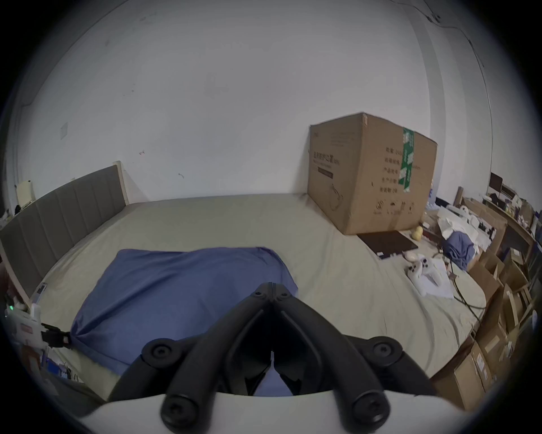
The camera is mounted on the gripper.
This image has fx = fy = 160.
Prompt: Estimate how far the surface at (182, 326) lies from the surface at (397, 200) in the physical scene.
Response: 87.9 cm

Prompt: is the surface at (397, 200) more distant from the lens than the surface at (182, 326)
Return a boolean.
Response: True

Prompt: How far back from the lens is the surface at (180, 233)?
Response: 62.4 cm

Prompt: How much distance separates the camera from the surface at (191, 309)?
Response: 31.3 cm

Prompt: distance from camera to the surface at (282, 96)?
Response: 86.8 cm

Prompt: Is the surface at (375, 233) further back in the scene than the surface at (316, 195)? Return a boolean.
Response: False

